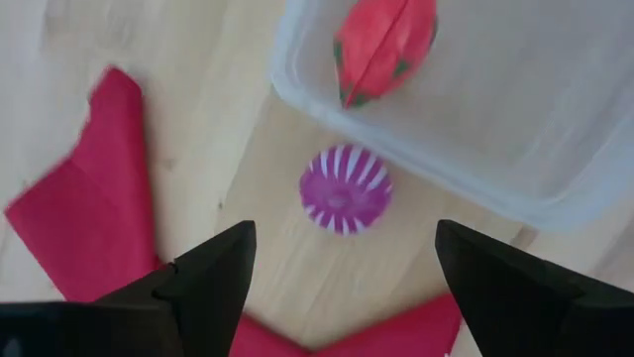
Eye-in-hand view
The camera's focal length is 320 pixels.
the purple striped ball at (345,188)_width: 0.052 m
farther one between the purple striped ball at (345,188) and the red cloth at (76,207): The red cloth
